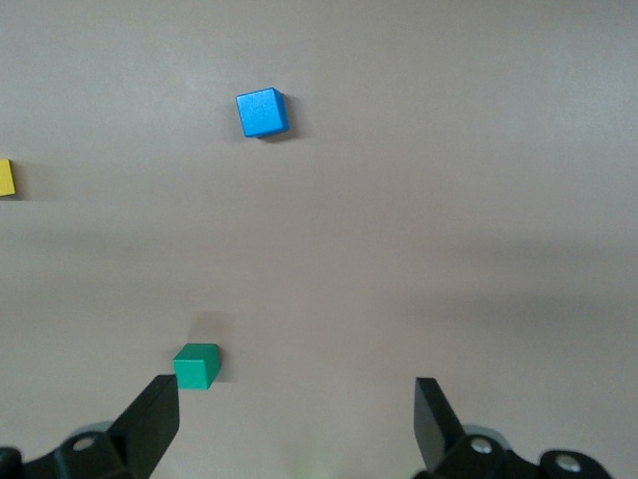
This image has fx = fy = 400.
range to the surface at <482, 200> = 53.0 centimetres.
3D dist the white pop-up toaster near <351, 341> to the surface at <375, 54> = No white pop-up toaster in this image.
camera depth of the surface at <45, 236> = 60.5 centimetres.
